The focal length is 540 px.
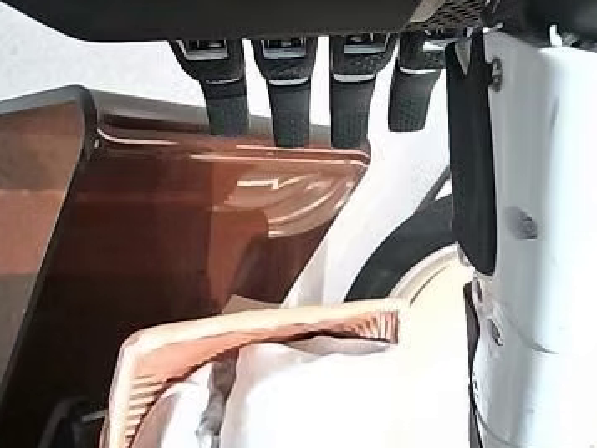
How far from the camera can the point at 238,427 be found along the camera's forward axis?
30.5 centimetres

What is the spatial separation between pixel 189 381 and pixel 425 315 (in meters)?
0.261

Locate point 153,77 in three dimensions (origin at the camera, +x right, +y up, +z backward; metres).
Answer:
(-0.200, 0.201, -0.727)

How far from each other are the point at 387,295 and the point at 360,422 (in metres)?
0.253

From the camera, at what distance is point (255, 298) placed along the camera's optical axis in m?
0.574

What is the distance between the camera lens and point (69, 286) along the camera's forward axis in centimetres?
37.8

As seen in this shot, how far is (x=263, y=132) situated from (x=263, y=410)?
7.90 inches

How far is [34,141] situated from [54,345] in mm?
152

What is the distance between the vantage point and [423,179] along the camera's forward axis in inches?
46.64

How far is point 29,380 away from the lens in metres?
0.417

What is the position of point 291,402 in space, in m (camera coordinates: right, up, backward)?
(-0.004, -0.097, -0.304)

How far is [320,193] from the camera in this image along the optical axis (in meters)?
0.499

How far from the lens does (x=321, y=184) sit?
0.489m

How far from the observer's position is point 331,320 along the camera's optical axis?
0.392m

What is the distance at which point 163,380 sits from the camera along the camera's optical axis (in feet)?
1.084

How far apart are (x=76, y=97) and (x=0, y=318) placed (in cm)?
34.0

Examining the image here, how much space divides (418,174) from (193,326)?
934 mm

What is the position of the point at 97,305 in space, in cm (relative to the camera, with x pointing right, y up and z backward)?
(-15.0, -6.0, -41.2)
